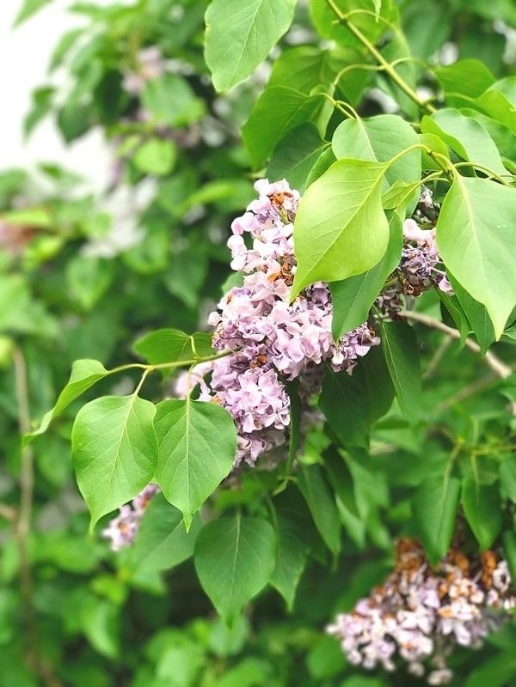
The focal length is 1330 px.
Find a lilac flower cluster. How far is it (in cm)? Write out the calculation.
Position in the image: (272, 326)
Endpoints: (254, 463), (277, 182)
Span in the image = √((277 - 254)² + (463 - 182)²) = 282 px
Actual span ≈ 14.7 cm
Distance = focal length · actual span / span in the image = 1330 · 14.7 / 282 = 69.3 cm
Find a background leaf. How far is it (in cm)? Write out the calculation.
Position in the image: (235, 562)
Endpoints: (223, 619), (245, 518)
Span in the image = √((245 - 223)² + (619 - 518)²) = 103 px
Actual span ≈ 6.0 cm
Distance = focal length · actual span / span in the image = 1330 · 6.0 / 103 = 77.5 cm
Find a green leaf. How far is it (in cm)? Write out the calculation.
Position in the image: (340, 223)
Endpoints: (295, 295), (365, 161)
Span in the image = √((365 - 295)² + (295 - 161)²) = 151 px
Actual span ≈ 7.2 cm
Distance = focal length · actual span / span in the image = 1330 · 7.2 / 151 = 63.4 cm
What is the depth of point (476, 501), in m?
0.83
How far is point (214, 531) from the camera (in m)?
0.78
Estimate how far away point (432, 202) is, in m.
0.71
